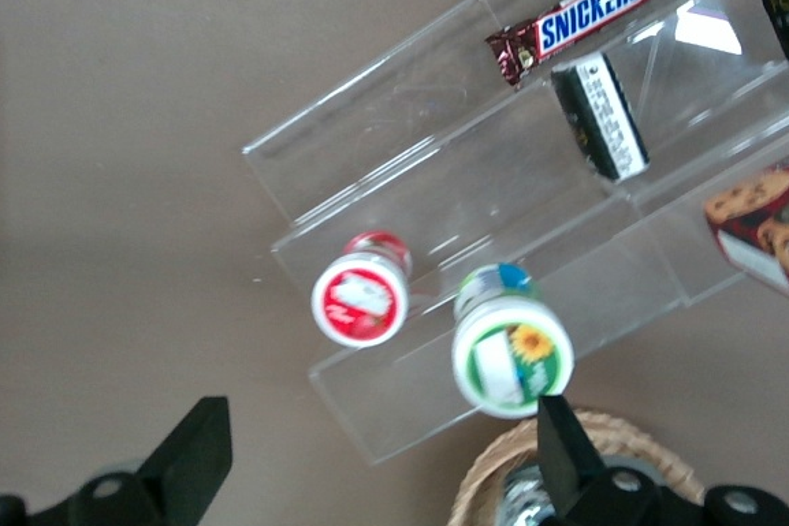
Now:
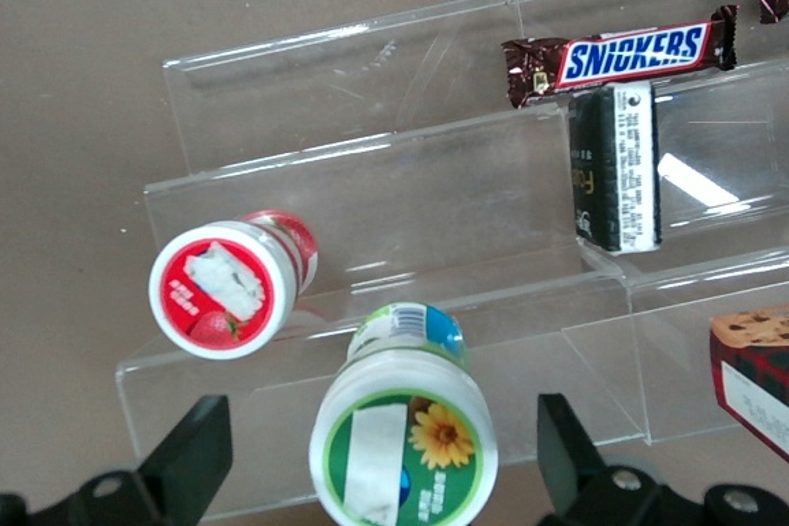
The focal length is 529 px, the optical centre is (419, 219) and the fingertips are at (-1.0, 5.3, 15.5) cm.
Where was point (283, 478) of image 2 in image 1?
[441, 409]
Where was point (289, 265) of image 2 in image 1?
[398, 269]
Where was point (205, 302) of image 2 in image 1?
[355, 312]
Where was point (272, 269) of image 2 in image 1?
[389, 276]
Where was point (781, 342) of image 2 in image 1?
[748, 206]
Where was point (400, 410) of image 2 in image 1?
[501, 335]
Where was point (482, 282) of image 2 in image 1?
[534, 228]
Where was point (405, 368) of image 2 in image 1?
[496, 310]
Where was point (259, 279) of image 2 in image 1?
[383, 285]
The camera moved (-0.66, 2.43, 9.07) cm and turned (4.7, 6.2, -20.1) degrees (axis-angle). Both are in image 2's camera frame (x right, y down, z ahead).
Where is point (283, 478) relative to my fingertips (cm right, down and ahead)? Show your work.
Match in image 1: (441, 409)
Lens distortion: small
With the camera's turn undone = (441, 409) rotated by (-4.7, -6.2, 20.1) degrees = (307, 446)
Parallax in y = 446 − 478 = -32 px
Pixels from centre = 446 − 219 = 227 px
Depth = (focal length × move down − pixels from centre × move ahead) / parallax = (529 × 2.43 − 227 × 9.07) / (-32) = (1285.47 − 2058.89) / (-32) = -773.42 / (-32) = 24.2 cm
Right of the camera ≈ -6.2 cm
Down from the camera ≈ 12.0 cm
From the fingertips = (right, down, depth) − fingertips = (-6.2, 12.0, 24.2) − (-1.0, 5.3, 15.5) = (-5.2, 6.7, 8.7) cm
Would closing now pinch that exact spot? no
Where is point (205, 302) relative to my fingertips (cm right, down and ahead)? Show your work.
Match in image 1: (355, 312)
Lens distortion: small
With the camera's turn undone = (355, 312) rotated by (-4.7, -6.2, 20.1) degrees = (258, 320)
Parallax in x = 258 − 205 = 53 px
Pixels from centre = 258 − 419 = -161 px
Depth = (focal length × move right − pixels from centre × move ahead) / parallax = (529 × (-0.66) − (-161) × 9.07) / 53 = (-349.14 − (-1460.27)) / 53 = 1111.13 / 53 = 21.0 cm
Right of the camera = (x − centre x) × depth / focal length = (205 − 419) × 21.0 / 529 = -8.5 cm
Down from the camera = (y − centre y) × depth / focal length = (302 − 219) × 21.0 / 529 = 3.3 cm
From the fingertips = (right, down, depth) − fingertips = (-8.5, 3.3, 21.0) − (-1.0, 5.3, 15.5) = (-7.5, -2.0, 5.5) cm
Would closing now pinch that exact spot? no
